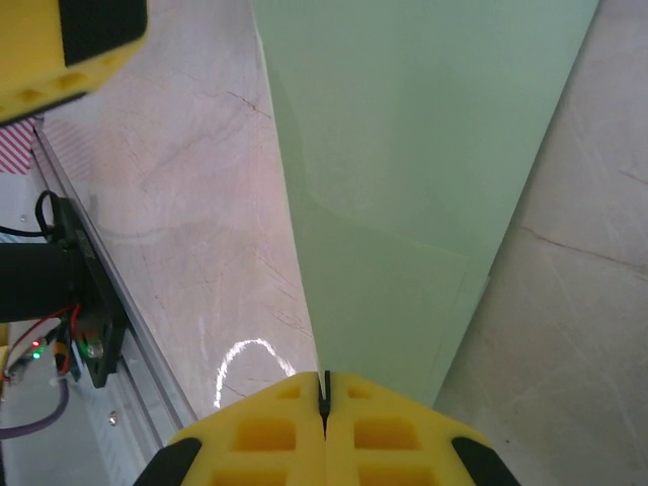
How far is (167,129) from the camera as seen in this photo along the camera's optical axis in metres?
0.229

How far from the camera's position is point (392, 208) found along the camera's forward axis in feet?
0.361

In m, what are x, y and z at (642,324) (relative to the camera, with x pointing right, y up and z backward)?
(0.063, -0.016, -0.076)

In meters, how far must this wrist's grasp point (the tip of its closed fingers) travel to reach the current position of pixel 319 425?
0.027

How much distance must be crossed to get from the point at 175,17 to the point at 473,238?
0.705 ft

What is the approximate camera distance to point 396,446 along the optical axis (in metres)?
0.070

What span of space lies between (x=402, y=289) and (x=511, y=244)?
29mm

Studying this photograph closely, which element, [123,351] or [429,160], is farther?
[123,351]

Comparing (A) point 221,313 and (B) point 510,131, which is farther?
(A) point 221,313

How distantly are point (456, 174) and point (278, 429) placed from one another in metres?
0.072

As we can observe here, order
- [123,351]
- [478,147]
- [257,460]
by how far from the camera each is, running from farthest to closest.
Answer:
[123,351], [478,147], [257,460]

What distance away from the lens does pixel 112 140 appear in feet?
0.978

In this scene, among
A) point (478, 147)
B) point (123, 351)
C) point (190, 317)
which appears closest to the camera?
point (478, 147)

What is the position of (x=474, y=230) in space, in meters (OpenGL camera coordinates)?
(0.038, 0.003, -0.098)

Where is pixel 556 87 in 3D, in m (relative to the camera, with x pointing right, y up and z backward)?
(0.052, 0.035, -0.087)

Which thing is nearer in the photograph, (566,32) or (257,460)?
(257,460)

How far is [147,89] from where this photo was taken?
252 millimetres

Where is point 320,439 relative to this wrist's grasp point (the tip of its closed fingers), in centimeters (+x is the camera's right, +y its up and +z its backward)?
(-0.1, 0.4, 3.1)

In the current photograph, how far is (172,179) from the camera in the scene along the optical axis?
0.737 feet

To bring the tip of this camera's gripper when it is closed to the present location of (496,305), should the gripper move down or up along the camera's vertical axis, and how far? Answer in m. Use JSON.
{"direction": "up", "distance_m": 0.020}

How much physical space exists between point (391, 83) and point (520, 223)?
0.052m

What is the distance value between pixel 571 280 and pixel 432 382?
0.042 metres

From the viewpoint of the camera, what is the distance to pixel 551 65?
0.088 m

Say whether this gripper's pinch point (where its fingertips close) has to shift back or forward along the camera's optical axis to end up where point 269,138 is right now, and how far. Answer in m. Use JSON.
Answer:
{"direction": "forward", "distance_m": 0.068}

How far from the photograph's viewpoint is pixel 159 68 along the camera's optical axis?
0.238m

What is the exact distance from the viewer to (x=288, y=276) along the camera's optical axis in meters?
0.152

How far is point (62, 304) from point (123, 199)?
0.346 ft
